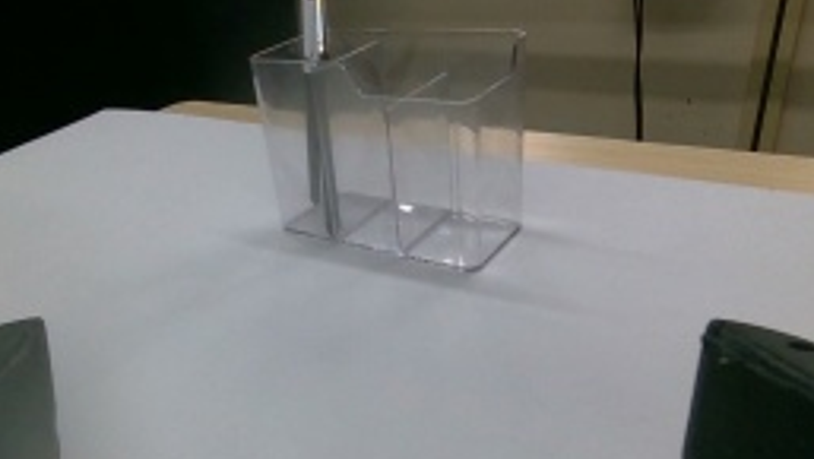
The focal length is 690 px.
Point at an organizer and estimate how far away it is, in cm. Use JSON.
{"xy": [391, 118], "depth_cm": 31.6}
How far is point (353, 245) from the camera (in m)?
0.374
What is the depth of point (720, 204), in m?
0.355
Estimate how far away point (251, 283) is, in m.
0.360
